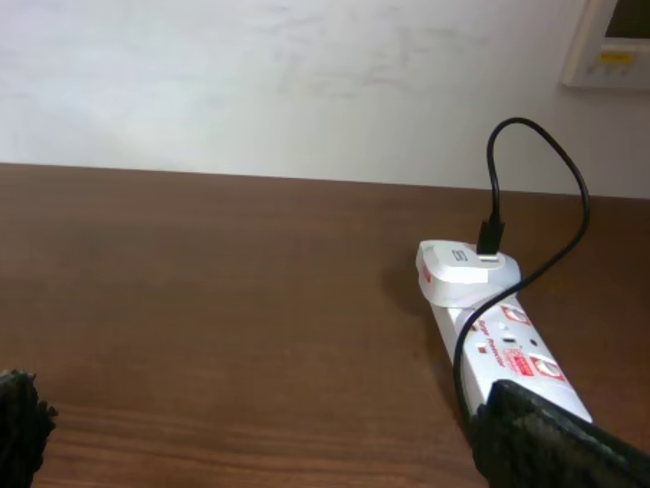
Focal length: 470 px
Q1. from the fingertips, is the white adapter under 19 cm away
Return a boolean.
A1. False

